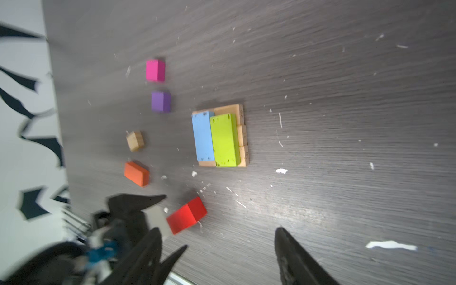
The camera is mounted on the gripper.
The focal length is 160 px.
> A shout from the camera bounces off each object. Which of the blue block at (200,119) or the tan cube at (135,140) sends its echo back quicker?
the blue block
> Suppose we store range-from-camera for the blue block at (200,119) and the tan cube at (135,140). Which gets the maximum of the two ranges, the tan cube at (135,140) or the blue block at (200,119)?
the tan cube
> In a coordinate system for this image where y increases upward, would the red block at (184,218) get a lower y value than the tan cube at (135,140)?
yes
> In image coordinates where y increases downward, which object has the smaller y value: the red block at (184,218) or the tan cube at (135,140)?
the tan cube
